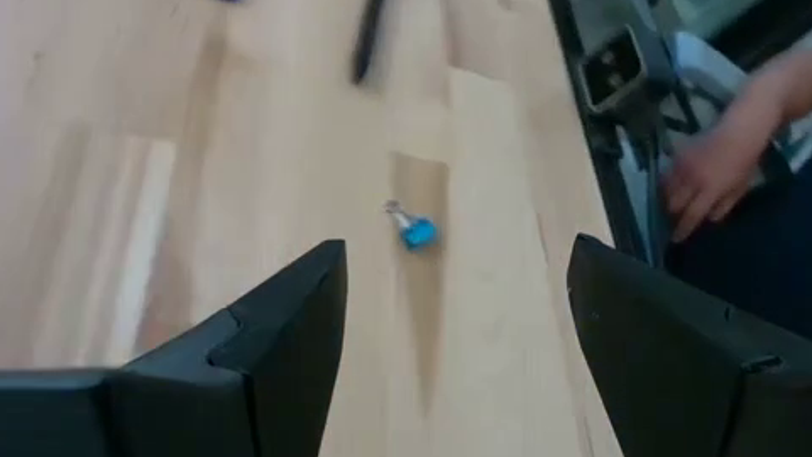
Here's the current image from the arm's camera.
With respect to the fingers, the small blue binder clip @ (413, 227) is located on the left.
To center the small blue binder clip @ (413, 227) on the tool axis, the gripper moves 0.012 m left and 0.052 m down.
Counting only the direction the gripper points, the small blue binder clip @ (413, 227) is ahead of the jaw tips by 0.126 m.
